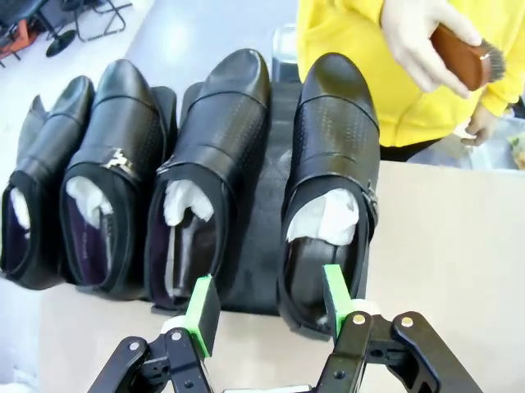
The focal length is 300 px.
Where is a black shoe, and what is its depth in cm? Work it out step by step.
Location: (221, 142)
Opposite edges: (166, 162), (245, 194)
Span in the image = sqrt((245 - 166)**2 + (194 - 162)**2) = 85 px
Physical span ~ 7.3 cm
Distance from the camera = focal length * physical span / span in the image = 300 * 7.3 / 85 = 25.8 cm
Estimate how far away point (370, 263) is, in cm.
36.2
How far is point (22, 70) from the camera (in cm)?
200.3
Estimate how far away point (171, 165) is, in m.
0.223
